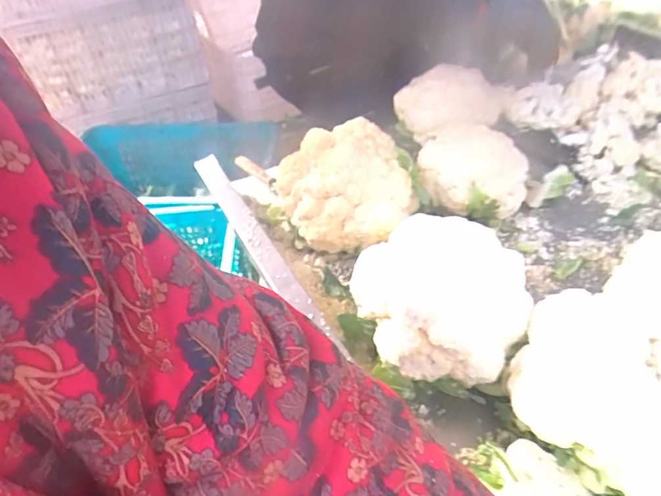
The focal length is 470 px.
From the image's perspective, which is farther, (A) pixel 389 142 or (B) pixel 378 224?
(A) pixel 389 142

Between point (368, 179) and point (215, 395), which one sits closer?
point (215, 395)

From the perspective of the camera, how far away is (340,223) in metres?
0.617

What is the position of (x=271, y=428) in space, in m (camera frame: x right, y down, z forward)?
(-0.027, 0.081, 0.211)

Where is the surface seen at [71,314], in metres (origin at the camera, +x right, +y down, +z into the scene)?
(-0.079, 0.020, 0.143)

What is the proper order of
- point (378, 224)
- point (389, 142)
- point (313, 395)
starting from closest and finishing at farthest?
point (313, 395), point (378, 224), point (389, 142)

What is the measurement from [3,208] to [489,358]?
0.440 m

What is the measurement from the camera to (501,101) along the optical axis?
2.921ft

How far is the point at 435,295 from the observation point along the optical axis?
19.78 inches

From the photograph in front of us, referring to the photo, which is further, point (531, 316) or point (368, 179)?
point (368, 179)

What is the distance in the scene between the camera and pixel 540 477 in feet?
1.346

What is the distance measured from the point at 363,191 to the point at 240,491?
0.446m

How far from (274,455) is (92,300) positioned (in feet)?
0.361

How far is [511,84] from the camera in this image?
3.158 ft

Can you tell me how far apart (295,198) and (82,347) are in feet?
1.669

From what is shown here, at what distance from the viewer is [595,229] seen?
731 millimetres

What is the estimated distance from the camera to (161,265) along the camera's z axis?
0.640 feet

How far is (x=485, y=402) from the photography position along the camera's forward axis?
505mm

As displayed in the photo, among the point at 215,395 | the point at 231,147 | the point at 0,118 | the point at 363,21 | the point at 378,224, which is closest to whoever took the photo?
the point at 0,118

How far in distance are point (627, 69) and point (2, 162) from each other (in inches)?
47.30

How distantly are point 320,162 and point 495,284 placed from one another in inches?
10.82

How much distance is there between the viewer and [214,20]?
142.4cm

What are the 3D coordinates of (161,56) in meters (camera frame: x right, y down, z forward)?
(-0.442, -0.499, 1.221)
